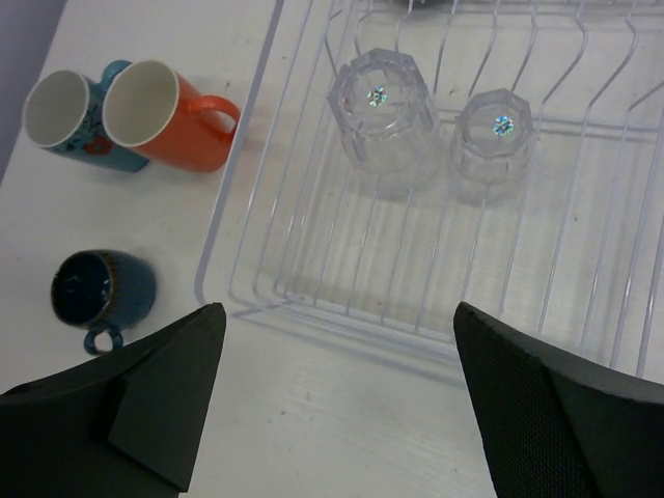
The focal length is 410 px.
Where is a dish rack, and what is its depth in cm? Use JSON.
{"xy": [558, 258], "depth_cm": 32.4}
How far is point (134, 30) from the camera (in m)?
0.51
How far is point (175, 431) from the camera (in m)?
0.11
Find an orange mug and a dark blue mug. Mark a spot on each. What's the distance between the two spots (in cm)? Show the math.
Orange mug: at (156, 114), depth ≈ 39.0 cm
Dark blue mug: at (102, 289), depth ≈ 41.6 cm
Gap in the image plane ≈ 18.4 cm
Depth gap = 41.6 − 39.0 = 2.6 cm
Total distance = √(gap in the image plane² + depth gap²) = √(18.4² + 2.6²) = 18.6 cm
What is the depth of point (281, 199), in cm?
40.8
